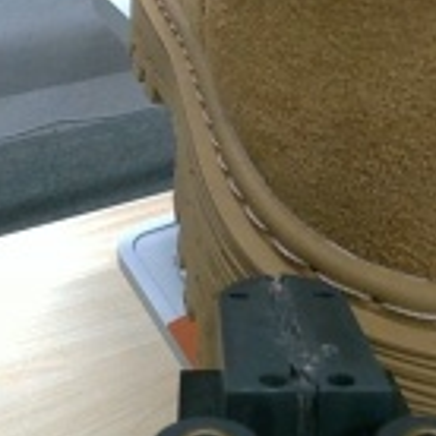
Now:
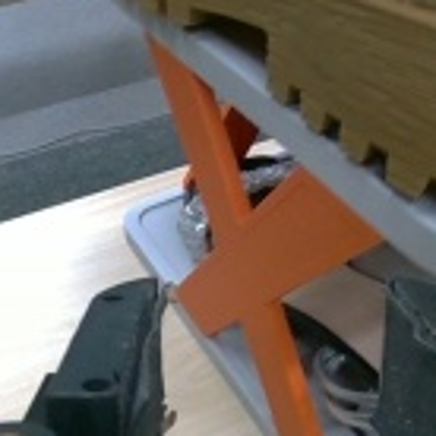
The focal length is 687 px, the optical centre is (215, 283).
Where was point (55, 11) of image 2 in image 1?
out of view
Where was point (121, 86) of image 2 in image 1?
[104, 76]
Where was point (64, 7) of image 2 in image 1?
out of view
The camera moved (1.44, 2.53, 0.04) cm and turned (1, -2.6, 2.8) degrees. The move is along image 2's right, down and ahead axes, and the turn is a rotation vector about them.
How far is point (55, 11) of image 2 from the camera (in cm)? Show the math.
Same point in image 1: out of view, so can't triangulate
Depth by eye ~ 231.1 cm
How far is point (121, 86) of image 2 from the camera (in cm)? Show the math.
Same point in image 1: (104, 76)
Lens distortion: small
Corrected for the turn = (104, 76) rotated by (-1, 2.6, -2.8) degrees = (127, 95)
Shift in y = 95 - 86 = 9 px, too small to triangulate
Depth by eye ~ 191.1 cm
